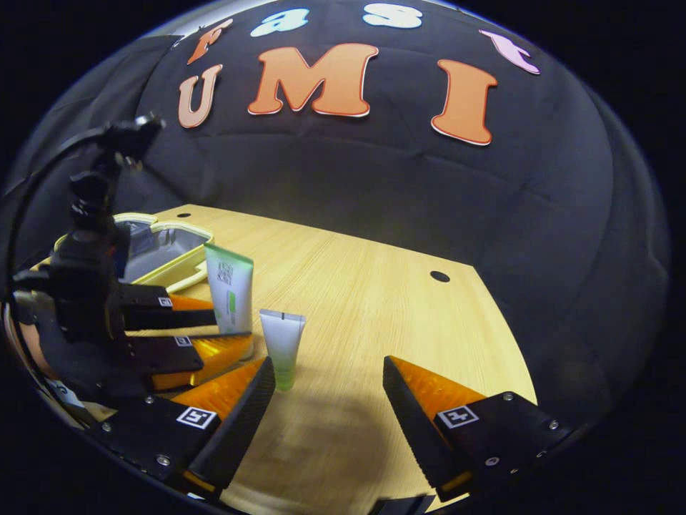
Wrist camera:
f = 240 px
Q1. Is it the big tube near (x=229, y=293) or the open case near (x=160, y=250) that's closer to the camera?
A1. The big tube.

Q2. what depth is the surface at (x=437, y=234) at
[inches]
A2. ~23.7 in.

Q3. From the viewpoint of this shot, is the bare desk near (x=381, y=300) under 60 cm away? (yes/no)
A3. Yes.

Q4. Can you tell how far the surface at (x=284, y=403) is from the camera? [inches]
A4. ~7.7 in.

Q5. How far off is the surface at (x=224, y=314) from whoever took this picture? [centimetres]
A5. ~19.2 cm.

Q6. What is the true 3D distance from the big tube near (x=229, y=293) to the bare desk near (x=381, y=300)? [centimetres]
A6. ~28.9 cm.

